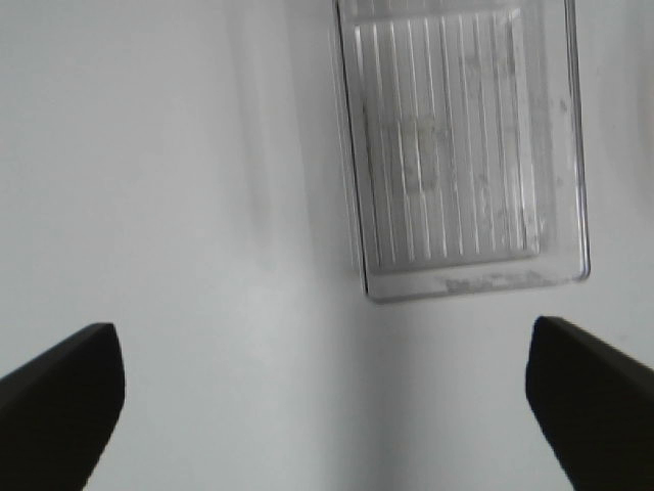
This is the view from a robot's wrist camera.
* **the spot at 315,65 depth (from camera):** 32.7 centimeters.
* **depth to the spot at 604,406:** 9.3 centimeters.
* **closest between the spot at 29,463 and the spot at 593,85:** The spot at 29,463.
